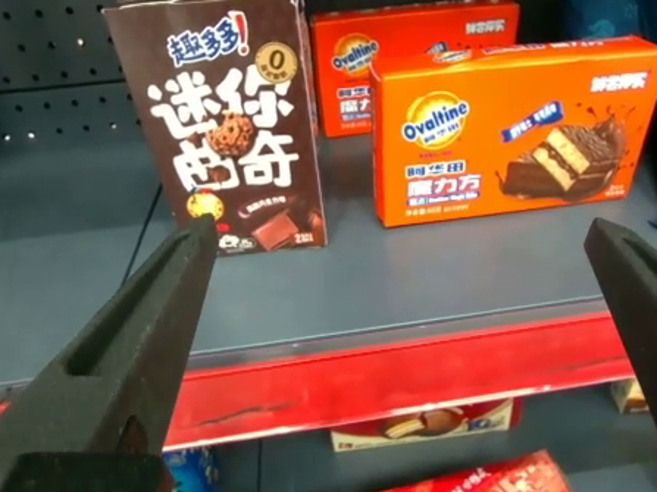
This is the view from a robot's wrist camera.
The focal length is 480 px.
From where this photo was taken, how far away is the point at (55, 320)?
29.3cm
The orange box @ (521, 129) is less than 60cm from camera, true? True or false?
true
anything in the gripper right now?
No, the jaws are open with nothing between them being held.
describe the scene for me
Two dark gripper jaws are open in front of a grey store-style shelf with a red front edge. Packaged snacks stand on the shelf, including a brown box with a cookie on it and orange-red Ovaltine boxes. More packages are partly visible on the level below.
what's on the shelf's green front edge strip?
The front edge strip is red, not green, and it has only some scuffs and dark marks on it.
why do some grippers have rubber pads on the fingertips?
Rubber adds friction and a bit of give, so the gripper can hold things without slipping or squeezing too hard.
How far back from the lens is the brown cookie box @ (221, 122)?
25.5cm
